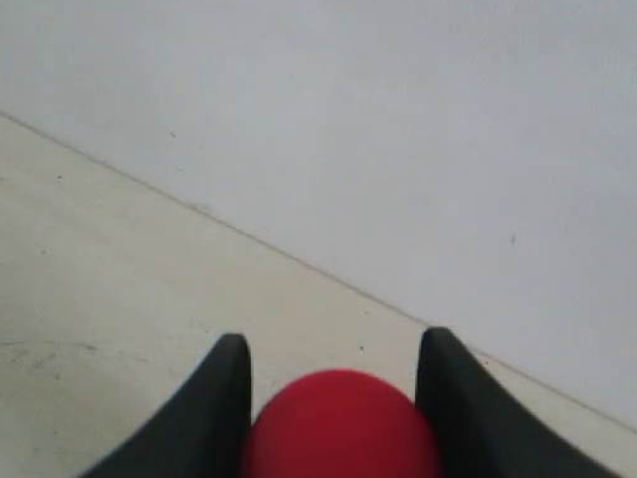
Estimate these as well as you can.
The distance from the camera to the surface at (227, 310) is 397 mm.
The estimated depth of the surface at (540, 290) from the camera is 324 mm.
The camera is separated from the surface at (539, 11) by 242 mm.
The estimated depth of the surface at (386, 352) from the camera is 377 mm.
